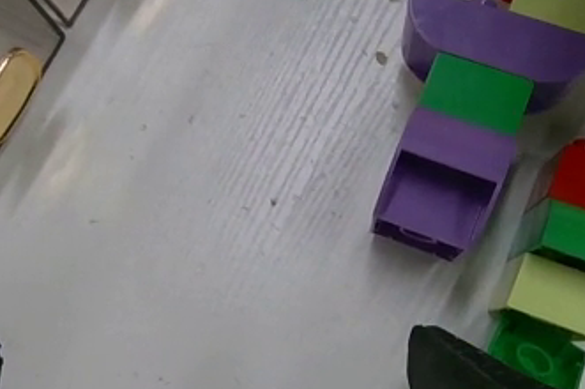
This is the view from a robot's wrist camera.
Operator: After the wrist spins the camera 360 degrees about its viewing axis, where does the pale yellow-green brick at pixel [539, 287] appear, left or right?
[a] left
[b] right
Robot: [b] right
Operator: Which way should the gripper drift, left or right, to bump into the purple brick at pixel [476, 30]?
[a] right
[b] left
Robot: [a] right
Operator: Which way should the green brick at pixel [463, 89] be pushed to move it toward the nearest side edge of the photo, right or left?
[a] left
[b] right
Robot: [b] right
